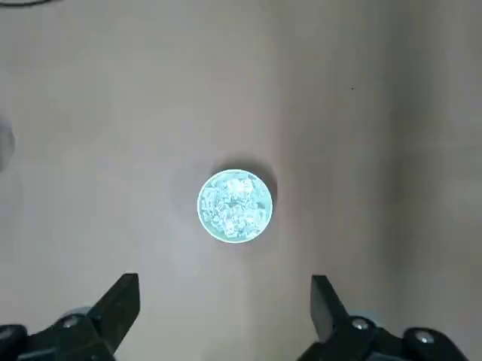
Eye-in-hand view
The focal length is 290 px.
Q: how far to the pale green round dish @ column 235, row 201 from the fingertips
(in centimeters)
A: 38.1cm
